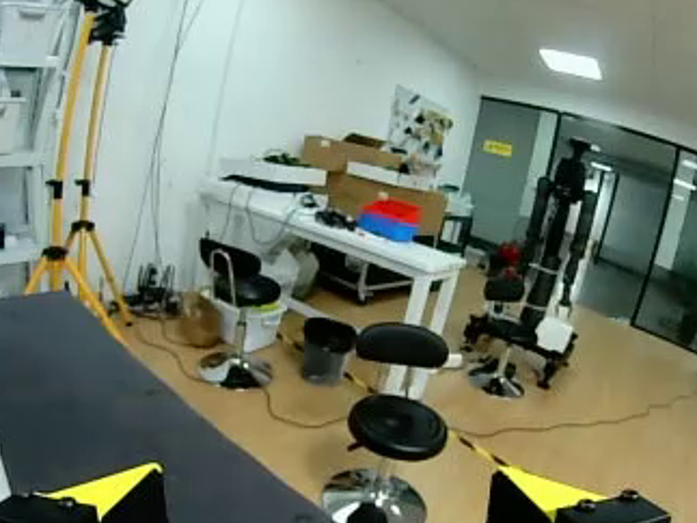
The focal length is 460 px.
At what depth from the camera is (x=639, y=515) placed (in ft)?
0.20

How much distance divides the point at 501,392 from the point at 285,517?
7.407 feet

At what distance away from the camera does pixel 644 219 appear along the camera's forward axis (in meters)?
4.05

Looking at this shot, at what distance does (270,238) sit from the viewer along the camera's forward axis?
276.6 centimetres

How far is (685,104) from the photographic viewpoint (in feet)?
10.54

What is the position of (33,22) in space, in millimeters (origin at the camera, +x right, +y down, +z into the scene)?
(-1196, -993, 1281)

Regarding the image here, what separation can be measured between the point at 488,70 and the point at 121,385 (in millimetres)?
4971

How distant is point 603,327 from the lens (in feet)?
13.56

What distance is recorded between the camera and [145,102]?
2165mm

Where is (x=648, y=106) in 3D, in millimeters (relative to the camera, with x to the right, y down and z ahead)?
(3030, -1686, 3720)

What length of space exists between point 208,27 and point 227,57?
0.23 m

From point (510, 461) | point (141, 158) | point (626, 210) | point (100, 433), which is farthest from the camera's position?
point (626, 210)

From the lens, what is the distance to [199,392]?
6.057 feet

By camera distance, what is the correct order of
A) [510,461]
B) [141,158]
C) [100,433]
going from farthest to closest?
[141,158]
[510,461]
[100,433]

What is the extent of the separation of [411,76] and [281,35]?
4.979 feet

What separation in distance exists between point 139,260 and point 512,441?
7.335ft

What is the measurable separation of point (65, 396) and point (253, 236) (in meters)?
2.11

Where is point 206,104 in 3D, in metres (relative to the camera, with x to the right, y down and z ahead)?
(-0.814, -0.934, 2.463)

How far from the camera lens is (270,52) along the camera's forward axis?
8.811 ft

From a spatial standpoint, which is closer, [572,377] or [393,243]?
[393,243]

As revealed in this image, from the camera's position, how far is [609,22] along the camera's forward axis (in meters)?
2.48

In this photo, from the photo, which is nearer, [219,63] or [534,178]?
[219,63]

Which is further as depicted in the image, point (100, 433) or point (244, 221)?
point (244, 221)
